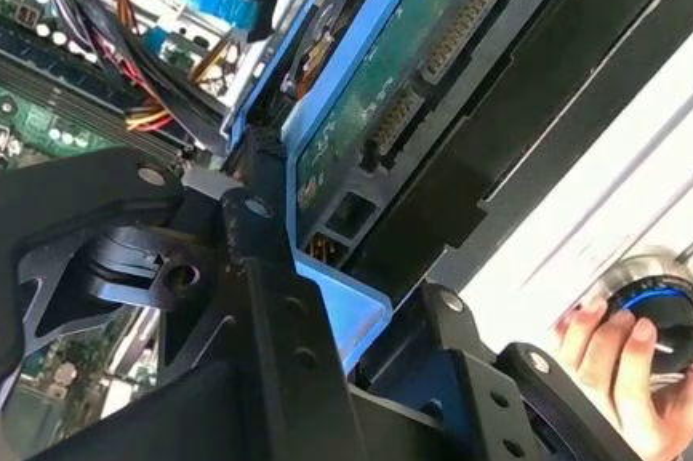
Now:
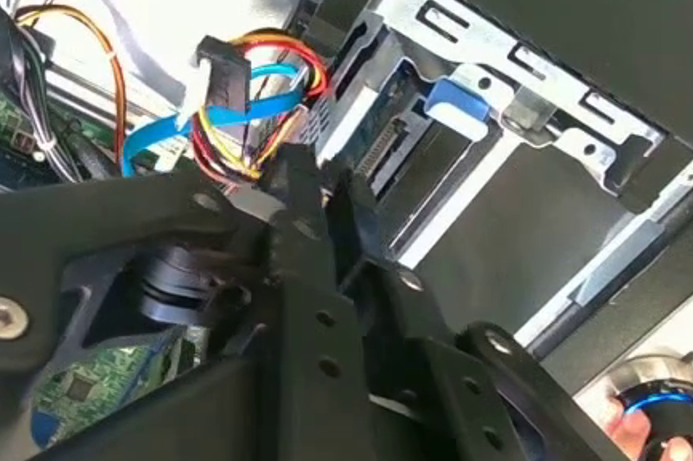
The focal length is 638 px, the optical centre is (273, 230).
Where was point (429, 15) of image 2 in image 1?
out of view
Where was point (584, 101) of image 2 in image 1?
out of view
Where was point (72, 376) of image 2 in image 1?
hidden
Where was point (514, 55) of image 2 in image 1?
out of view
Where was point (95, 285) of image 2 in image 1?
on the gripper
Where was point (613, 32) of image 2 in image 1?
out of view
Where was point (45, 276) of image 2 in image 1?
on the gripper
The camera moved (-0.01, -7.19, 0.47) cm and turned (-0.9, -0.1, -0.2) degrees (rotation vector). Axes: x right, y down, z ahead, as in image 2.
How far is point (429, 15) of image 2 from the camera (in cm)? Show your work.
In image 1: out of view, so can't triangulate
Depth by eye ≈ 14.3 cm
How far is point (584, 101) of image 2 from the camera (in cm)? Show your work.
In image 1: out of view, so can't triangulate
Depth by eye ≈ 15.2 cm
